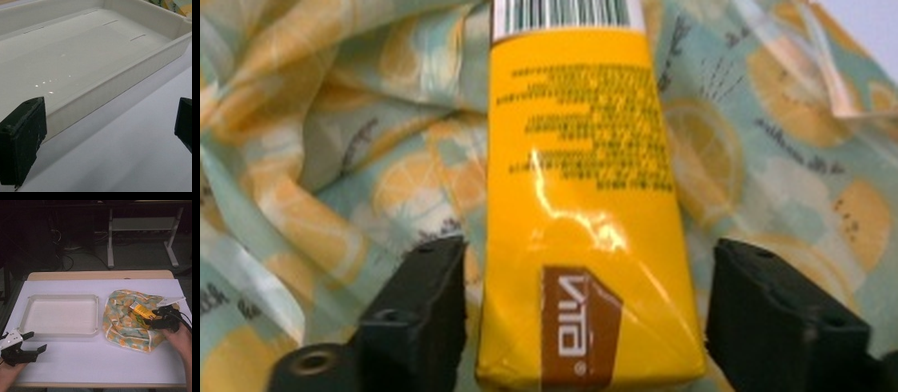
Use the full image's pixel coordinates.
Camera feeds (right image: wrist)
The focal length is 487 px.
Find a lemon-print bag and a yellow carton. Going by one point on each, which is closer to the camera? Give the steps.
Lemon-print bag: at (270, 170), depth: about 13.5 cm
Yellow carton: at (582, 203), depth: about 9.6 cm
Comparison: 9.6 < 13.5
Closer to the camera: yellow carton
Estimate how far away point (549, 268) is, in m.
0.090
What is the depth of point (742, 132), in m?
0.155
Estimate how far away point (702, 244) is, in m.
0.150
